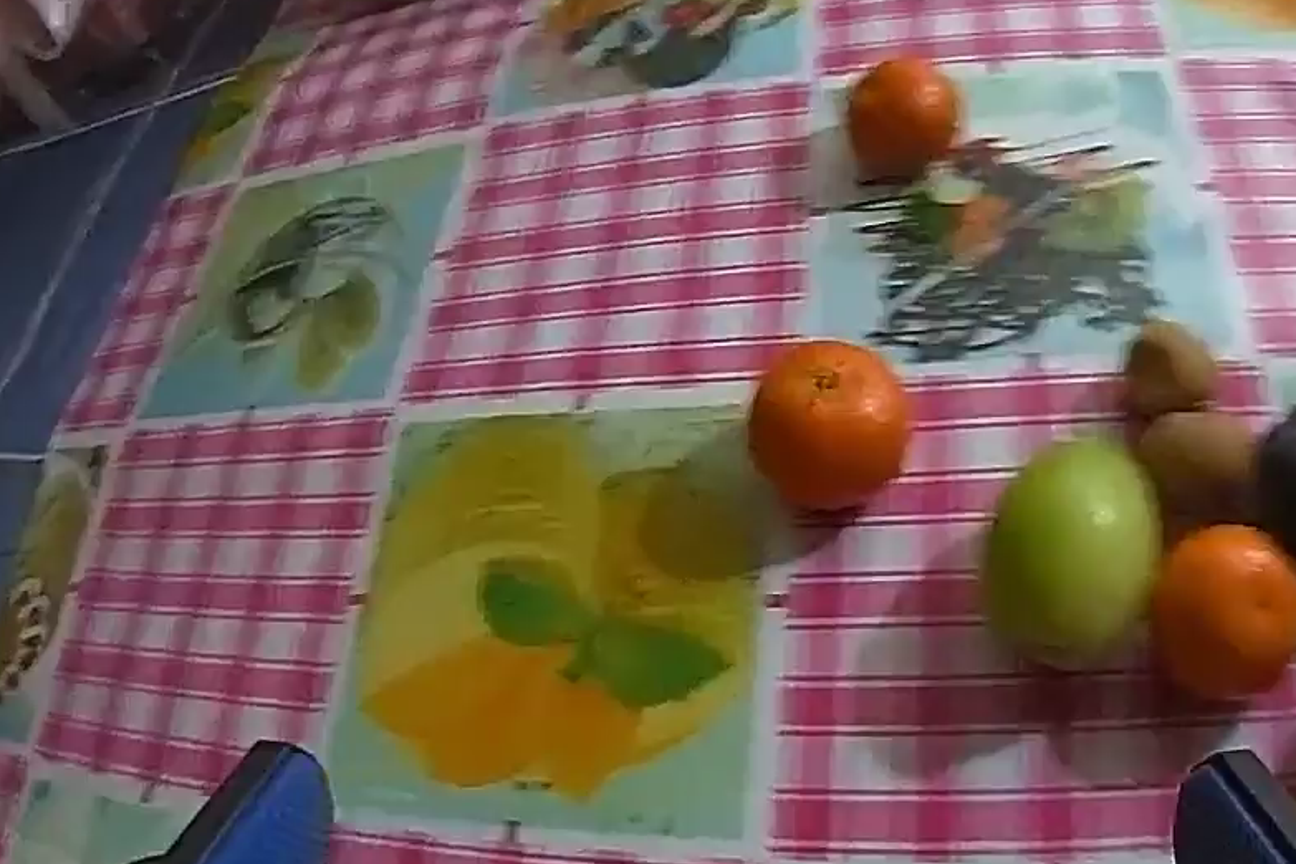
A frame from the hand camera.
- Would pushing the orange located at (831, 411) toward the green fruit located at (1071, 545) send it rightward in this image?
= yes
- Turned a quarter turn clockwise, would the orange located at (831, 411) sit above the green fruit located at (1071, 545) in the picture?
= yes
